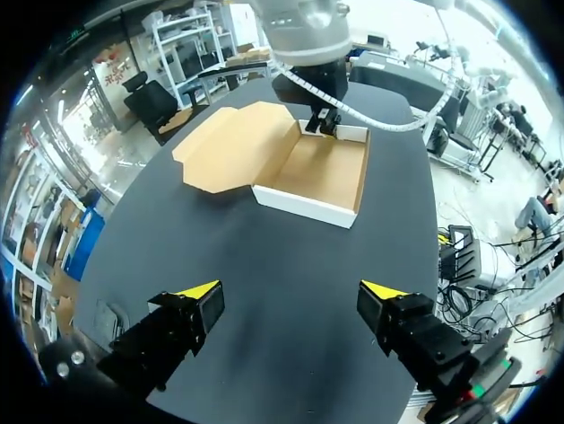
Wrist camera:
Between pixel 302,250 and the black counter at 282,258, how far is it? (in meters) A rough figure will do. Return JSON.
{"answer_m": 0.03}
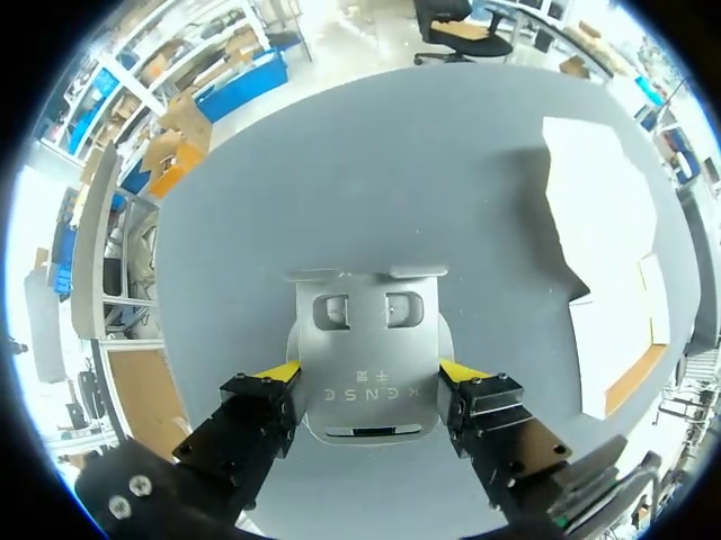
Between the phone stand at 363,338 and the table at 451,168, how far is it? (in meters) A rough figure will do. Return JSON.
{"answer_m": 0.22}
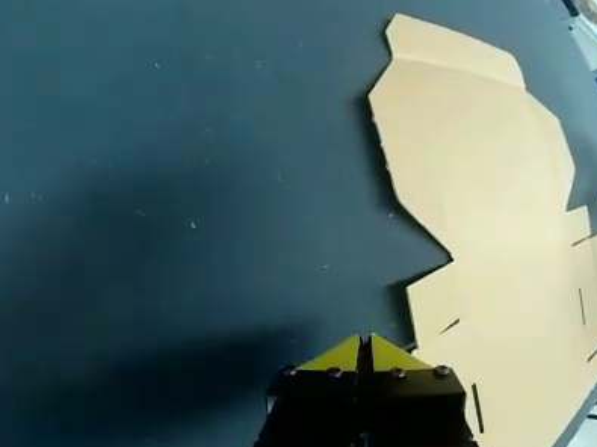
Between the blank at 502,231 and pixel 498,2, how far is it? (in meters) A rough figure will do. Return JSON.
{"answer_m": 0.34}
